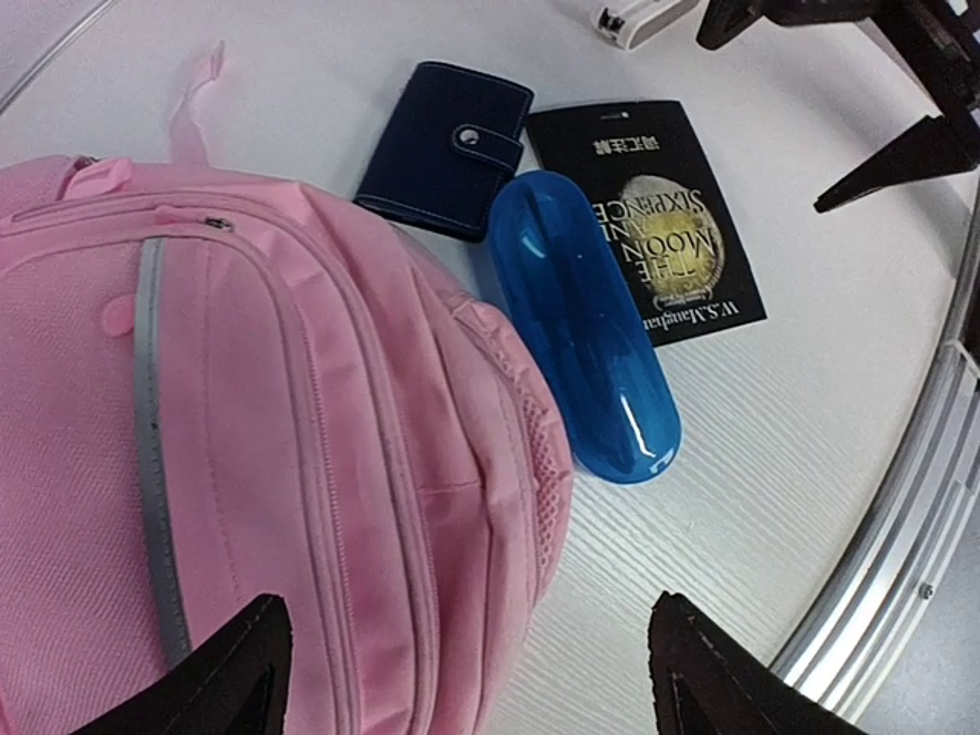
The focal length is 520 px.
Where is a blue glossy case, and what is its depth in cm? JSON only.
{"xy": [590, 329], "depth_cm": 24.4}
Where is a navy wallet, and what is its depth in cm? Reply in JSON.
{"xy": [444, 146], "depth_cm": 27.1}
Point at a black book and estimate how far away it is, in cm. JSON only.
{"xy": [651, 215], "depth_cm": 28.6}
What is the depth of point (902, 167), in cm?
13.5
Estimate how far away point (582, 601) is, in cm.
25.0
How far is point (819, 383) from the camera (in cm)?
28.0
